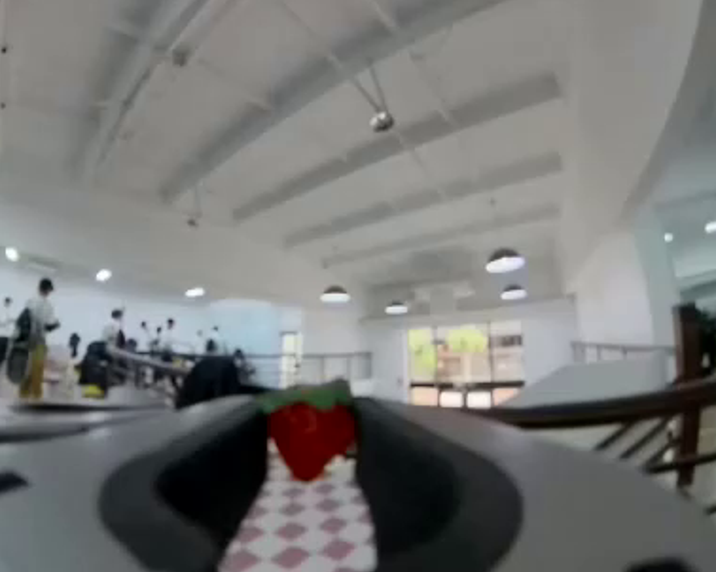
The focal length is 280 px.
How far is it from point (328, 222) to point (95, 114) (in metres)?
4.457

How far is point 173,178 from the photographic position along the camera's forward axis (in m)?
3.645

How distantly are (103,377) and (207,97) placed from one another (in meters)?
2.973

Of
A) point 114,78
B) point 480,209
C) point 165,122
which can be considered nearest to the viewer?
point 114,78

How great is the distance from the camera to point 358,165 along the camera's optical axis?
12.468ft

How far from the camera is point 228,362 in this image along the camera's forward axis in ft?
4.225

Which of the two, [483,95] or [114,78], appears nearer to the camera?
[114,78]

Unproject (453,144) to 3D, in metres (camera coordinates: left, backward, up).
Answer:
(-1.327, -3.544, 1.850)

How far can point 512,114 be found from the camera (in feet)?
9.811

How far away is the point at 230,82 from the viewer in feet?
7.160

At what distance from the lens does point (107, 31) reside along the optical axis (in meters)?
1.302

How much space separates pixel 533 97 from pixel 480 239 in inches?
139.92

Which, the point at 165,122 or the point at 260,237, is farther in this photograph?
the point at 260,237

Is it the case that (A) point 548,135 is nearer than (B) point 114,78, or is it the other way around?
(B) point 114,78

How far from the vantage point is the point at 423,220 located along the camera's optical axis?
5.537 metres

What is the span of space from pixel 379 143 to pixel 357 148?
322 mm

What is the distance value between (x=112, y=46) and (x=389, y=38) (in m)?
2.519

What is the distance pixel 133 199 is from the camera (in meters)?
3.689

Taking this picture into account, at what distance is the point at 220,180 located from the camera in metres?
4.042

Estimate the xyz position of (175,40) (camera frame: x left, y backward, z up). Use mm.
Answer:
(1288, -1394, 1827)

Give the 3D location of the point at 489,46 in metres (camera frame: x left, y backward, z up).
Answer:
(-1.353, -2.137, 2.218)

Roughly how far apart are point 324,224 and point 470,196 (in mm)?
2906

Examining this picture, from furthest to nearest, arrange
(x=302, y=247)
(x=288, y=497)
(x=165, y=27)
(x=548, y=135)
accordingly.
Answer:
(x=302, y=247) > (x=548, y=135) > (x=165, y=27) > (x=288, y=497)
